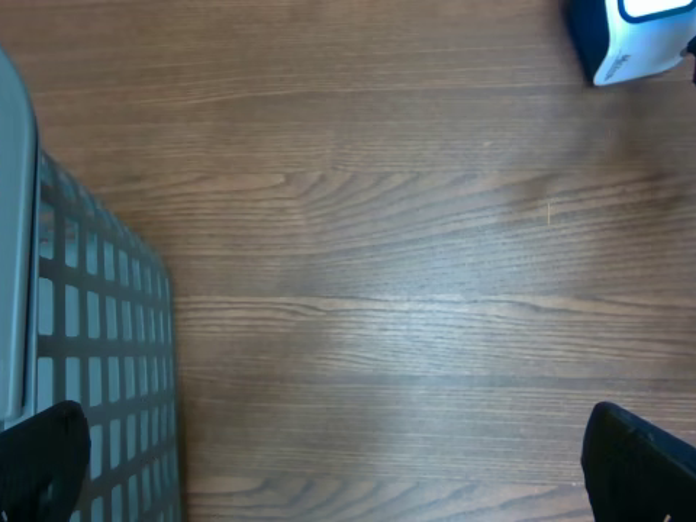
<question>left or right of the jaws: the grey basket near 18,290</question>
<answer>From the hand's current position, the grey basket near 18,290 is to the left.</answer>
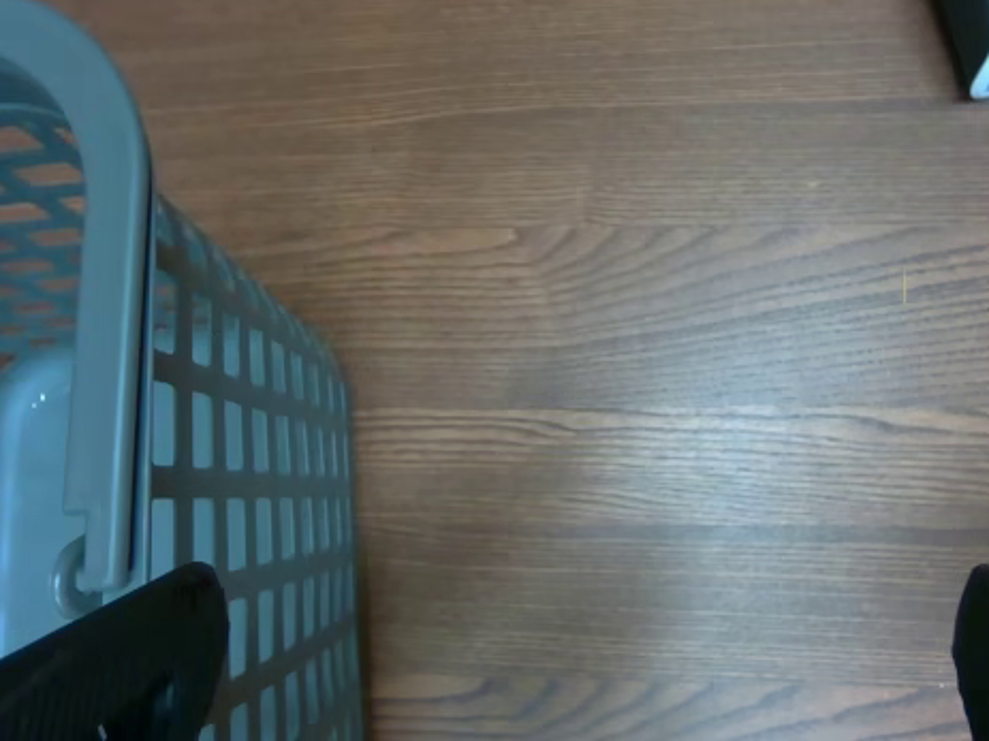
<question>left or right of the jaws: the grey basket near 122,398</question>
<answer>From the hand's current position, the grey basket near 122,398 is to the left.</answer>
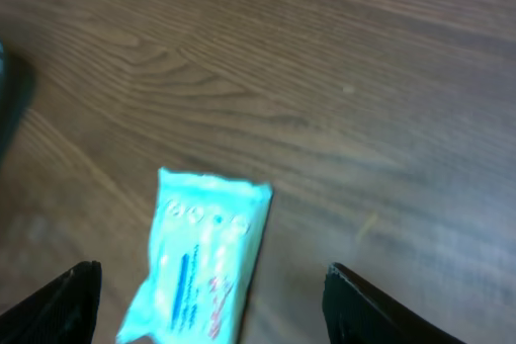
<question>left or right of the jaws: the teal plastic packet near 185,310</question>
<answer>From the hand's current position, the teal plastic packet near 185,310 is to the left.</answer>
